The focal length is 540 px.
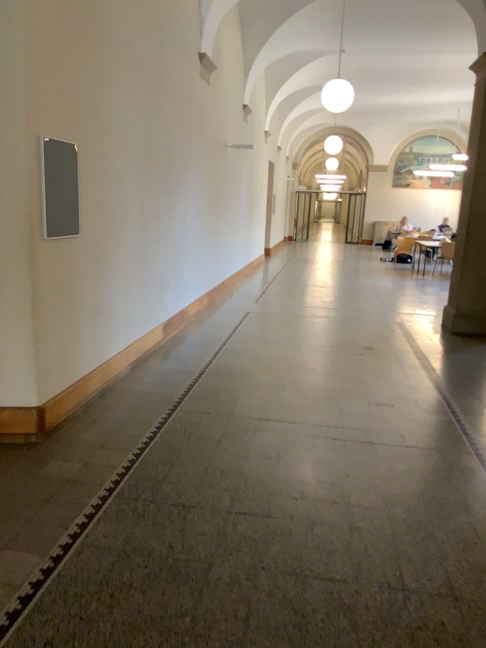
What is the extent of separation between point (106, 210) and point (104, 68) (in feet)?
3.29

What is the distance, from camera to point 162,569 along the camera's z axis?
7.34ft

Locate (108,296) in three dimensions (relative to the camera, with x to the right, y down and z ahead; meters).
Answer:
(-1.06, -0.16, 4.26)

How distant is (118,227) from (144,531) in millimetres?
2569

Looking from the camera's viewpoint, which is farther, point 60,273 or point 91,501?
point 60,273

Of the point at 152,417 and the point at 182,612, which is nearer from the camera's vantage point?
the point at 182,612

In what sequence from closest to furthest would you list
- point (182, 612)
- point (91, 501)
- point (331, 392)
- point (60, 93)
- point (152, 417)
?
point (182, 612) → point (91, 501) → point (60, 93) → point (152, 417) → point (331, 392)

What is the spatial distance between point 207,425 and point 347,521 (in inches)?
52.1

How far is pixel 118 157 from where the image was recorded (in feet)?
13.9

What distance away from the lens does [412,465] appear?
326 cm

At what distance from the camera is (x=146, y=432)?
139 inches

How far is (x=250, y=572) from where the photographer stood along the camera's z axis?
225 cm

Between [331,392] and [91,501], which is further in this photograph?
[331,392]

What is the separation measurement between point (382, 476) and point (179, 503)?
119 centimetres

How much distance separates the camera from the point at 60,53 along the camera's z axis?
324cm

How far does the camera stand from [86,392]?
13.0ft

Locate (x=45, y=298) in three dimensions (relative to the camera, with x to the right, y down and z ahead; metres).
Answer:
(-1.23, -0.11, 3.37)

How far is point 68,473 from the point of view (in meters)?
2.97

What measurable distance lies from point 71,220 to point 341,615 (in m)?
2.70

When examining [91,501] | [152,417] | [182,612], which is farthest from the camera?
[152,417]

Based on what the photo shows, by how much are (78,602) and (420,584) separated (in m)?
1.37

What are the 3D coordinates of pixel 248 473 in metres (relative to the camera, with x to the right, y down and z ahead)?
(0.03, 0.89, 3.06)

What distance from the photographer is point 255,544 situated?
7.99 feet
